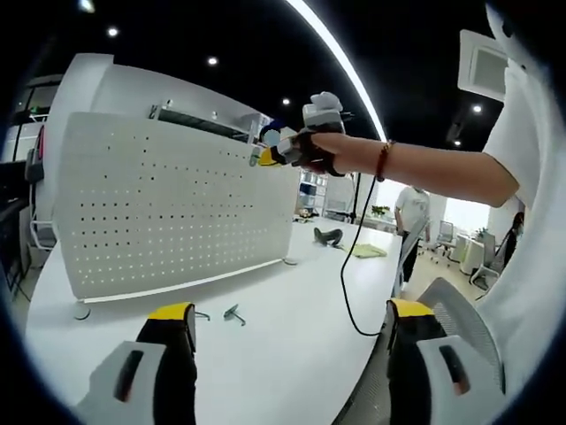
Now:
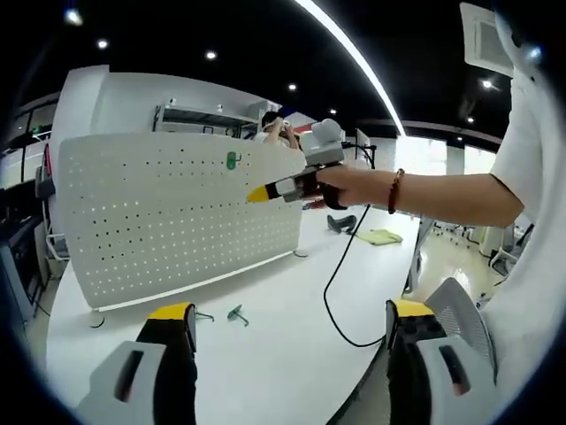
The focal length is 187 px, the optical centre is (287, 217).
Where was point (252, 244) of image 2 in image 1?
[246, 248]
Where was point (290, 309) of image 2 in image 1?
[285, 311]
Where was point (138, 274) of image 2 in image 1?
[131, 267]
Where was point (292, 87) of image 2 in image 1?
[285, 101]
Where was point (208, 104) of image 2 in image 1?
[203, 110]
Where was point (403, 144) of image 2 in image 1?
hidden
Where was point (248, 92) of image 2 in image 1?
[242, 103]
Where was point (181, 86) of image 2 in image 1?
[179, 88]
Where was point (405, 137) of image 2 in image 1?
hidden
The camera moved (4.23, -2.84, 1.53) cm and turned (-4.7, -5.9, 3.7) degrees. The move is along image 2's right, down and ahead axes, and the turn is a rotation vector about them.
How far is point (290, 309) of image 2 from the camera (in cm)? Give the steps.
In image 1: (285, 311)
Lens distortion: too large to triangulate
Depth by eye ≈ 38.6 cm
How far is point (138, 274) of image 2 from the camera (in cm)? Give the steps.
In image 1: (131, 267)
Lens distortion: too large to triangulate
Depth by eye ≈ 30.1 cm
